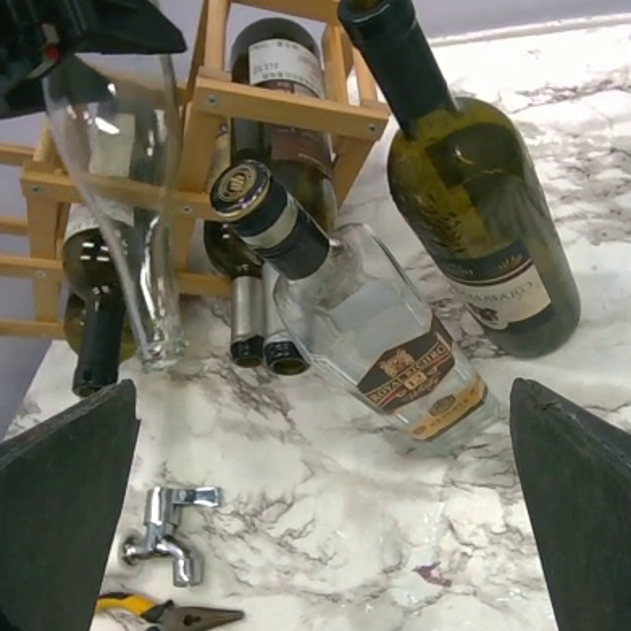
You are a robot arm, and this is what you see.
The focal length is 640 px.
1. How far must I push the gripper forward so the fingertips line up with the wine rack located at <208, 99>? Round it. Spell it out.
Twenty-seven centimetres
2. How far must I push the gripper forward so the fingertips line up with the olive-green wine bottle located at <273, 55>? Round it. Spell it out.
Thirty-six centimetres
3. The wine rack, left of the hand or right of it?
Left
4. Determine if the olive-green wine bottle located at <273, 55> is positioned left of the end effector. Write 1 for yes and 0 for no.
1
